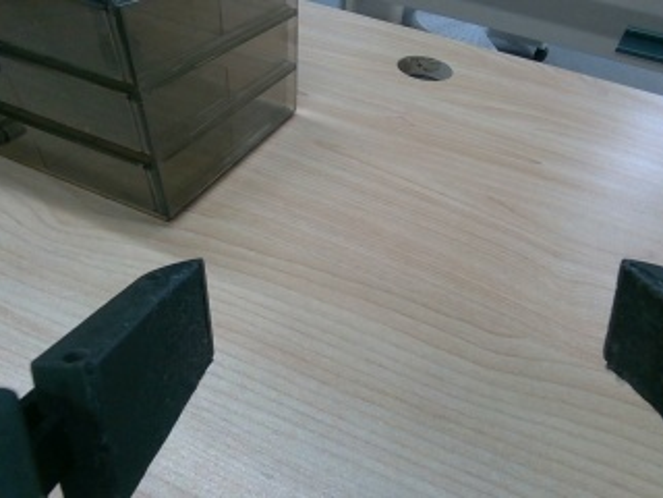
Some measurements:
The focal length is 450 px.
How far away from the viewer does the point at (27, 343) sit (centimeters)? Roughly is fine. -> 19 centimeters
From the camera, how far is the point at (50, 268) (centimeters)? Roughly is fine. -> 21 centimeters
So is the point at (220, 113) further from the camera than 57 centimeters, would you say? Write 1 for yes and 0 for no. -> 0
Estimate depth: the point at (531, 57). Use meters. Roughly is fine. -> 1.86 meters
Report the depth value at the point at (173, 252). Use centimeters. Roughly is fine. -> 22 centimeters
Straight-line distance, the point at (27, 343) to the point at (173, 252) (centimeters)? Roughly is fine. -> 7 centimeters
